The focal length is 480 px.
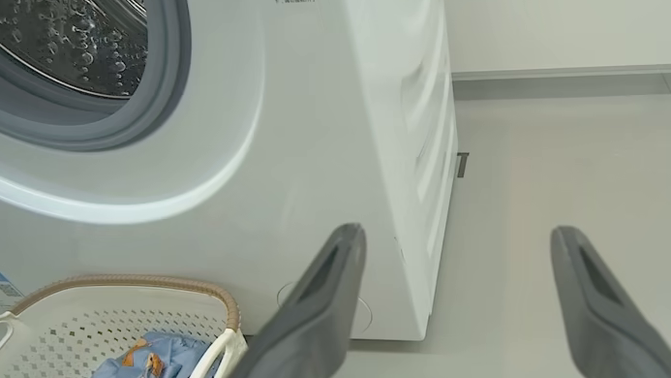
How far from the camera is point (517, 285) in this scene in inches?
24.41

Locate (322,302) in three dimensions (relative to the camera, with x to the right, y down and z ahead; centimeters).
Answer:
(-0.2, 2.1, 8.8)

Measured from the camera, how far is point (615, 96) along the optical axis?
967 mm

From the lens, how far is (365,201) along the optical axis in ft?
1.435

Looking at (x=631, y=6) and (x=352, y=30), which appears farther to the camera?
(x=631, y=6)

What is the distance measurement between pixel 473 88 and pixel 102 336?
89.8 cm

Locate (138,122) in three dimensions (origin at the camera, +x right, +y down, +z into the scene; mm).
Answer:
(-173, -58, 479)

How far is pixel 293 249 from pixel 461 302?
0.259 meters

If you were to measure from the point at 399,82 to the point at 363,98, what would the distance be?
102 mm

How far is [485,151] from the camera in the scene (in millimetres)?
906

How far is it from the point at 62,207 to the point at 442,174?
1.549ft

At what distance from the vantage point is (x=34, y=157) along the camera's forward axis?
0.542 metres

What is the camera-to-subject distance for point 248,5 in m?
0.377

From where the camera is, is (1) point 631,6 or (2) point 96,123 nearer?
(2) point 96,123

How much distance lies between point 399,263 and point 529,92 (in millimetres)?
760

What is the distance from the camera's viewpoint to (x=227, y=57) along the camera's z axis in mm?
414

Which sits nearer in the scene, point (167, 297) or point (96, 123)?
point (96, 123)

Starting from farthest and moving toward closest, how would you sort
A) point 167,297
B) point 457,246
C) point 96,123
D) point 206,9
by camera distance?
point 457,246
point 167,297
point 96,123
point 206,9

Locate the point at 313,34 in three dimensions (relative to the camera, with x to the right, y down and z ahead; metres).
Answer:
(-0.014, -0.109, 0.359)

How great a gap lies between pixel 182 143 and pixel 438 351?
0.367 meters

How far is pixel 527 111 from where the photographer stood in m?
0.991

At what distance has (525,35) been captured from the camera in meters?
0.913

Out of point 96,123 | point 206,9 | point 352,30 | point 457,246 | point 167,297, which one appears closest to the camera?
point 352,30
